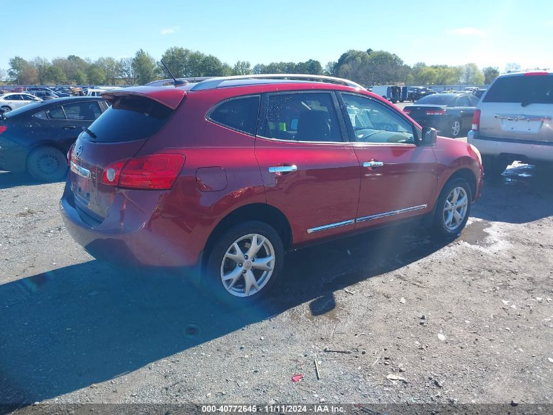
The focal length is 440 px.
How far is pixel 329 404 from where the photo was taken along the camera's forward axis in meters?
2.75

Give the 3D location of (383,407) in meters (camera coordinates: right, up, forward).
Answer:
(0.66, -1.22, 2.72)

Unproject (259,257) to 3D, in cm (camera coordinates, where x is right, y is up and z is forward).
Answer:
(-15, -45, 394)

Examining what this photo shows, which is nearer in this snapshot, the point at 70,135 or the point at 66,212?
the point at 66,212

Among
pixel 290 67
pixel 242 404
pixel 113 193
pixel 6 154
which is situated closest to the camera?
pixel 242 404

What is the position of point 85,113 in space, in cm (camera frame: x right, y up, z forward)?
(-385, 189, 896)

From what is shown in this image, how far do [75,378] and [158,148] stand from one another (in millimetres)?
1672

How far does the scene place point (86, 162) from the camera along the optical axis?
362 cm

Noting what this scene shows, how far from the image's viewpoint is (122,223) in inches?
128

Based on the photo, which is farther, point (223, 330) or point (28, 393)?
point (223, 330)

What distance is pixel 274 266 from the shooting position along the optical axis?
3988 mm

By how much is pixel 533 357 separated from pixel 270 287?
212 cm

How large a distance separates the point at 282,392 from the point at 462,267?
2900 millimetres

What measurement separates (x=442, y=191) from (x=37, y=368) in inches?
180

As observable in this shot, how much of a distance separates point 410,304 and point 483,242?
2.21 metres

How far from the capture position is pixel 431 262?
4.98 meters

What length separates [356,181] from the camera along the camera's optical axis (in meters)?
4.42

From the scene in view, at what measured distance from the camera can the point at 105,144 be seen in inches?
139

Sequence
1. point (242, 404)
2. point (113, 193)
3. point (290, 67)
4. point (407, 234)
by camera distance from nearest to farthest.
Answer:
1. point (242, 404)
2. point (113, 193)
3. point (407, 234)
4. point (290, 67)

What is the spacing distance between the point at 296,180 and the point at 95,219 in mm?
1689

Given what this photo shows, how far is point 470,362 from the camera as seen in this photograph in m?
3.19

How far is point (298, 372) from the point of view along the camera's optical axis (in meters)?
3.04
